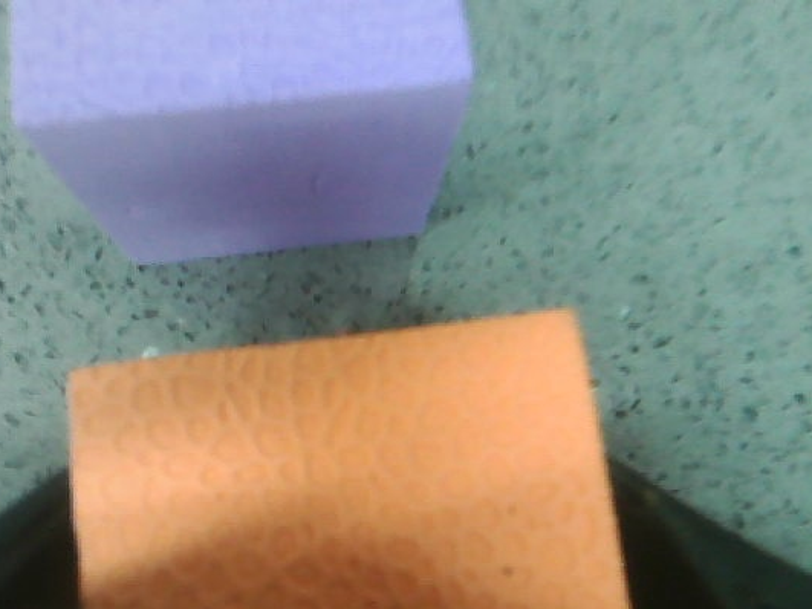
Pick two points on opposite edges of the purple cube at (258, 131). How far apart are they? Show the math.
Physical size ≈ 6.1 cm
Edge pixels: (23, 131), (457, 131)
Size in the image = 457 − 23 = 434 px
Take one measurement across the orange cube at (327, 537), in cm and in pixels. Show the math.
Physical size ≈ 5.7 cm
Edge pixels: (79, 551), (615, 521)
Size in the image = √((615 − 79)² + (551 − 521)²) = 537 px
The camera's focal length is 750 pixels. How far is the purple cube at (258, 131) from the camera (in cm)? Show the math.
Depth = focal length × physical size ÷ size in the image = 750 × 6.1 ÷ 434 = 10.5 cm
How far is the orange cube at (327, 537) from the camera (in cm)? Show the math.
Depth = focal length × physical size ÷ size in the image = 750 × 5.7 ÷ 537 = 8.0 cm
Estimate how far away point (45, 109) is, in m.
0.098
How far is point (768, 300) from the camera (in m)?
0.152
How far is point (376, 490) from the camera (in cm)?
8.2
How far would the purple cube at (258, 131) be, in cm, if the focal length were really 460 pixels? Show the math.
Depth = focal length × physical size ÷ size in the image = 460 × 6.1 ÷ 434 = 6.5 cm
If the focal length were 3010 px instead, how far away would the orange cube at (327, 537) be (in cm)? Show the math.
Depth = focal length × physical size ÷ size in the image = 3010 × 5.7 ÷ 537 = 31.9 cm
